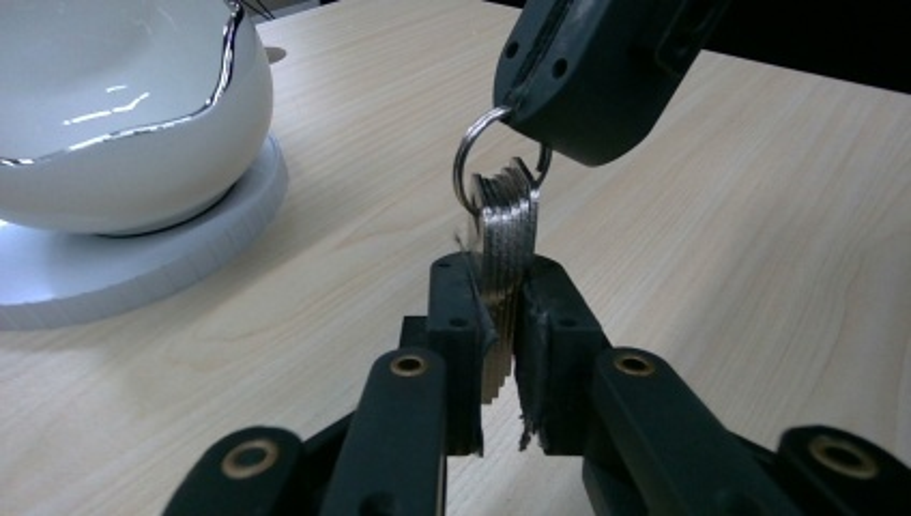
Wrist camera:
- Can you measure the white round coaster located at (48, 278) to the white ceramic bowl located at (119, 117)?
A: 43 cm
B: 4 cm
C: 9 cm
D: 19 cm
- C
